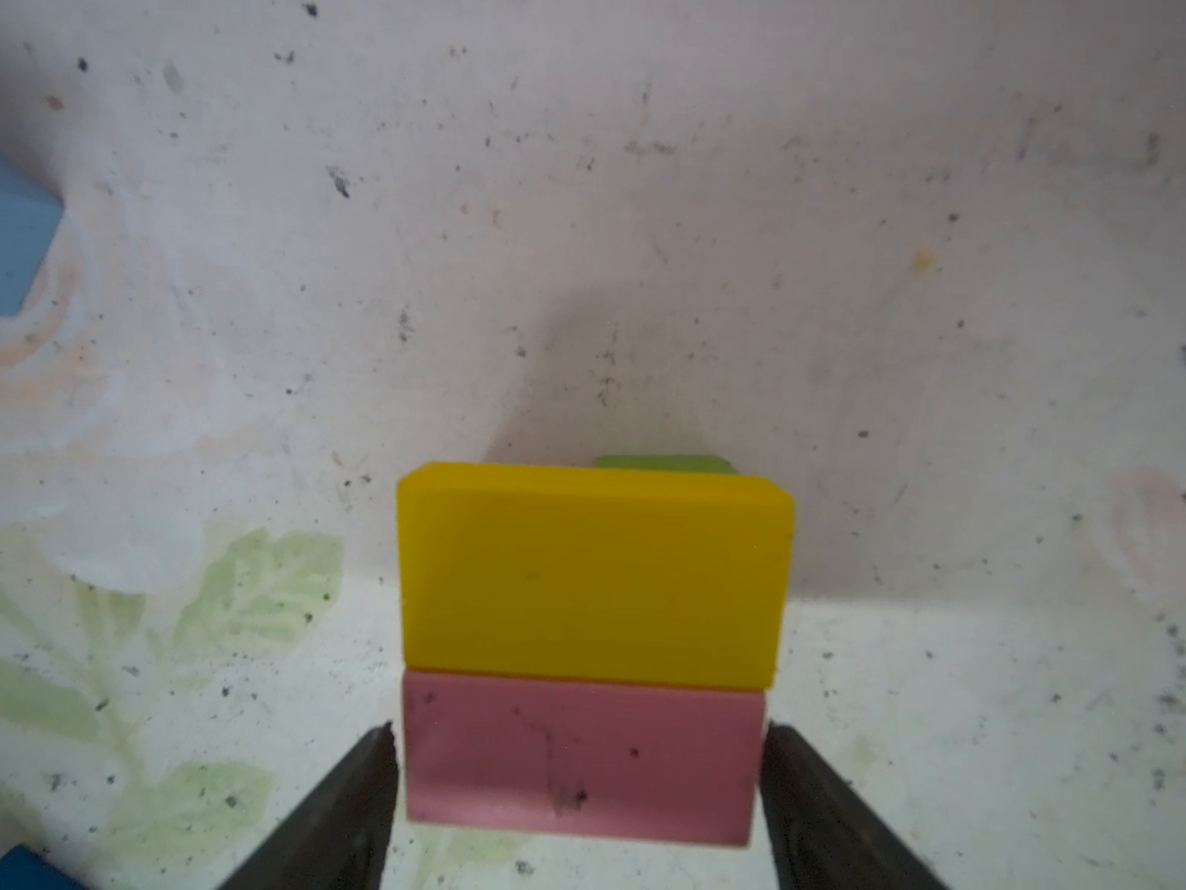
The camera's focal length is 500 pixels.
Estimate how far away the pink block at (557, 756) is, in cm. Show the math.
Actual span ≈ 5.9 cm
Opposite edges: (405, 747), (759, 770)
Apparent span = sqrt((759 - 405)^2 + (770 - 747)^2) = 355 px
Depth = focal length * actual span / apparent span = 500 * 5.9 / 355 = 8.3 cm
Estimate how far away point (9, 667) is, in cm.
13.7
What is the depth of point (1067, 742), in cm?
12.8
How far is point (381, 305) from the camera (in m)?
0.114
